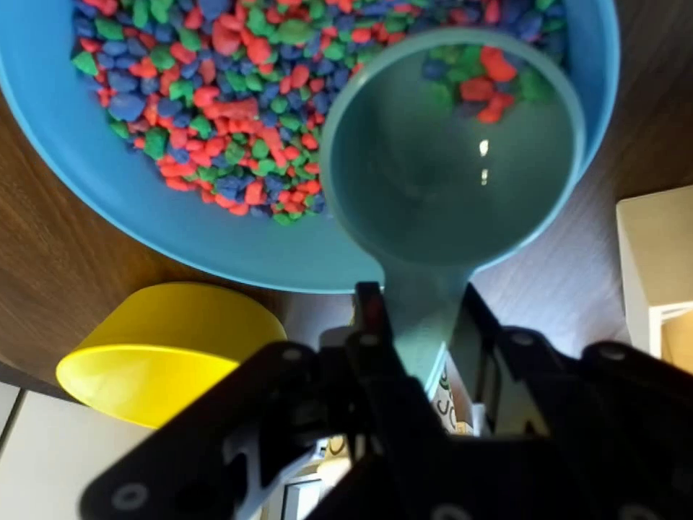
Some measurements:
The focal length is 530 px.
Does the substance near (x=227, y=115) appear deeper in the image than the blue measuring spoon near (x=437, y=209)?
yes
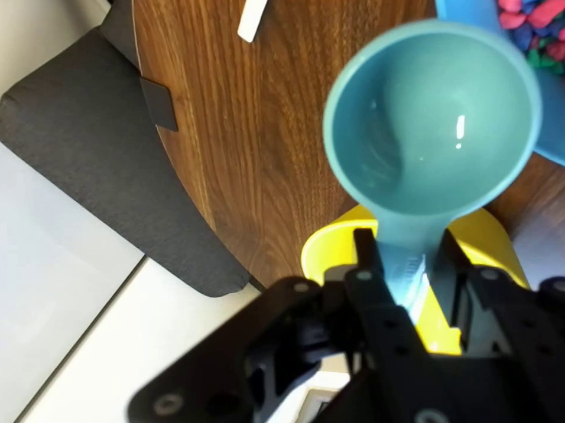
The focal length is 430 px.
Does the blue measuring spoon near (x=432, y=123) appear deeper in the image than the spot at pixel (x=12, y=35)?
no
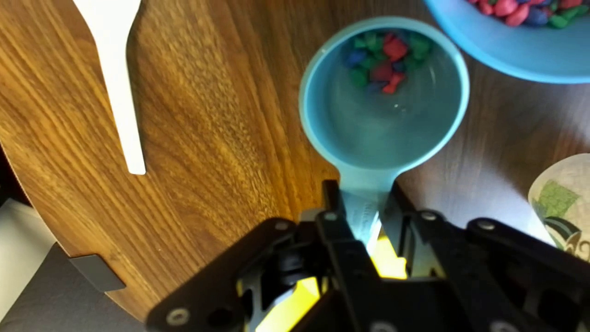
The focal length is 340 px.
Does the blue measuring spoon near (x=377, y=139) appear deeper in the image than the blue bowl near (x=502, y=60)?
yes
